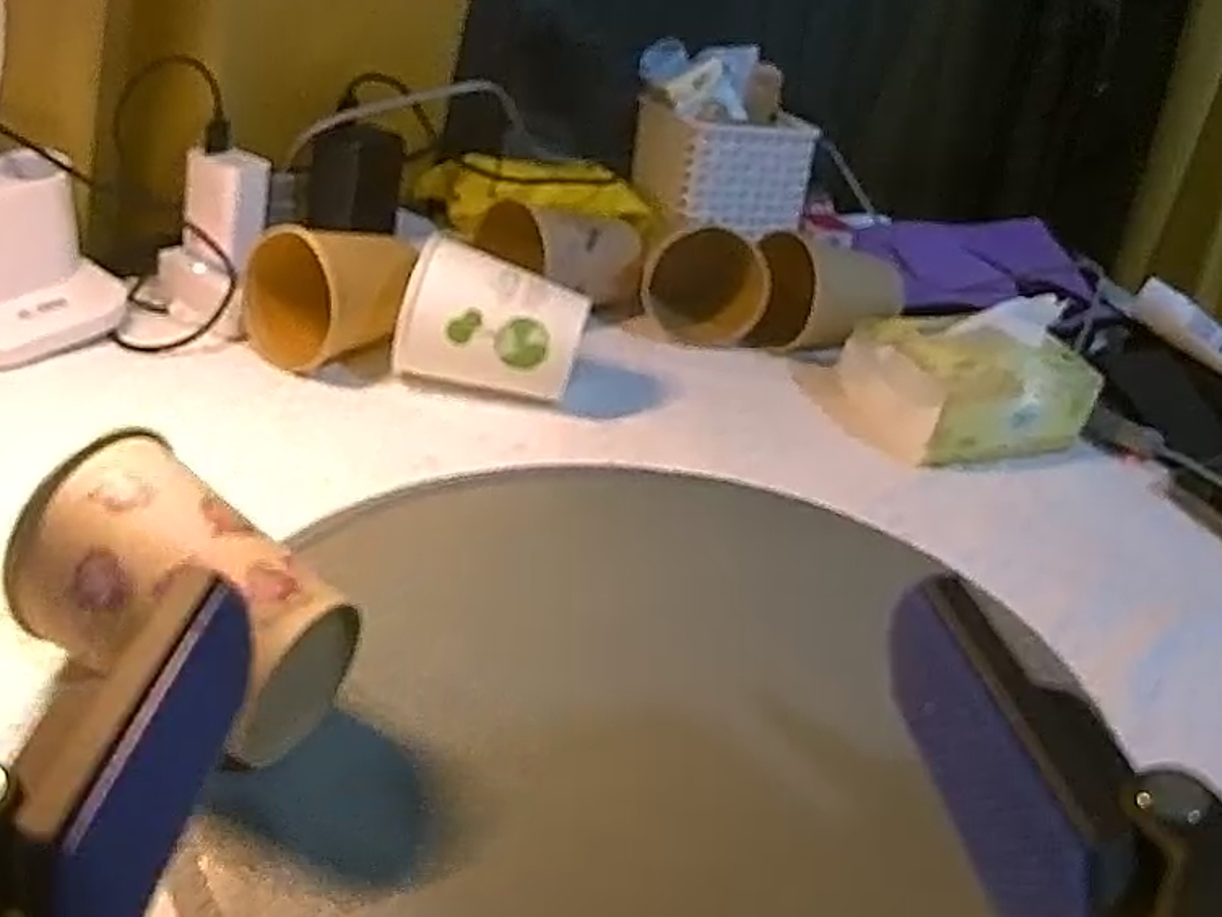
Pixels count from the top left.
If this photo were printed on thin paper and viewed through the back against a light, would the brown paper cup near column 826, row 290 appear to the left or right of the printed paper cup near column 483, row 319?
left
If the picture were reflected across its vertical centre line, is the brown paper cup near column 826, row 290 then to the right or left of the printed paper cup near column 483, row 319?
left
